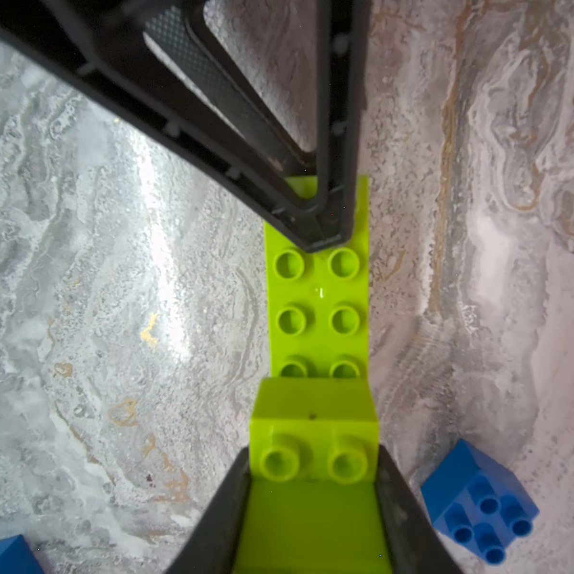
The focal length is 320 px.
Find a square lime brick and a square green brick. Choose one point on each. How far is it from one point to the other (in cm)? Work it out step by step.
Square lime brick: pixel (312, 527), depth ≈ 7.0 cm
Square green brick: pixel (315, 431), depth ≈ 7.8 cm
Offset across the image ≈ 1.6 cm
Depth offset = 7.8 - 7.0 = 0.8 cm
Distance = √(offset across the image² + depth offset²) = √(1.6² + 0.8²) = 1.8 cm
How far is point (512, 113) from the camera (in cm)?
12.3
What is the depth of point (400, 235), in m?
0.133
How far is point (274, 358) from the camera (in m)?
0.102
